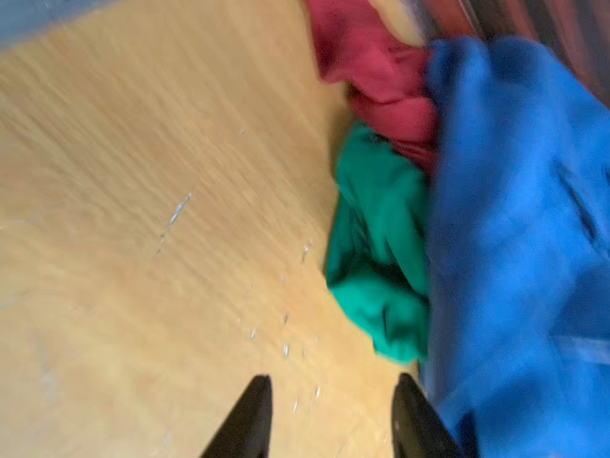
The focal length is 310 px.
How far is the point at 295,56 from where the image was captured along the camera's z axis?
22.8cm

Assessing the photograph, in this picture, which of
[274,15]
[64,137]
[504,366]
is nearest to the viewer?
[504,366]

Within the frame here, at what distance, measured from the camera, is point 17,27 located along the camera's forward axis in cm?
14.7

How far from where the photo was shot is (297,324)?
0.210 metres

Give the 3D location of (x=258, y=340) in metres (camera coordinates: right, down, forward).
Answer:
(-0.028, 0.064, 0.195)

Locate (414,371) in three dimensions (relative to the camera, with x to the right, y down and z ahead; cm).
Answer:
(9.3, 11.2, 25.9)

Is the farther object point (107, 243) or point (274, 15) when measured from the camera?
point (274, 15)

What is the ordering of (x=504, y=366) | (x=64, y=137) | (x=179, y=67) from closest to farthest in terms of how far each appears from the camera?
1. (x=504, y=366)
2. (x=64, y=137)
3. (x=179, y=67)

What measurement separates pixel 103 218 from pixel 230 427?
127 mm

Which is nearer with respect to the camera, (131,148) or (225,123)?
(131,148)

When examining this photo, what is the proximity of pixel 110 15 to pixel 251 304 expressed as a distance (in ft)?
0.561

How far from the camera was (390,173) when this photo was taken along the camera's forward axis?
0.189 m

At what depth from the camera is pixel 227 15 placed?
0.664ft

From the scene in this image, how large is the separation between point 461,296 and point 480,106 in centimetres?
11.0

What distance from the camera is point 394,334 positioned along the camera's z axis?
0.214 metres

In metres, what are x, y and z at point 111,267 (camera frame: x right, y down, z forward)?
(-0.096, 0.018, 0.158)

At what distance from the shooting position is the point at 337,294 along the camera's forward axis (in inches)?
8.60

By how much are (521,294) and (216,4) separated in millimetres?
237

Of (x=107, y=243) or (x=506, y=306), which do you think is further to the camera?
(x=107, y=243)

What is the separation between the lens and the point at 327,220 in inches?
9.09

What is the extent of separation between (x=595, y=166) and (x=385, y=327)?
0.685 feet

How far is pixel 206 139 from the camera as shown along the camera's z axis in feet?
0.620

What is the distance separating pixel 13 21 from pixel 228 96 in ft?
0.334
